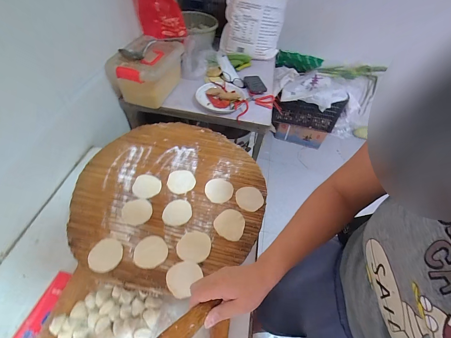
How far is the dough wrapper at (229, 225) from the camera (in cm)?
50.4
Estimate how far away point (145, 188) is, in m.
0.55
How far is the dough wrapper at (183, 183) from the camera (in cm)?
56.9
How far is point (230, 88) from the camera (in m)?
0.88
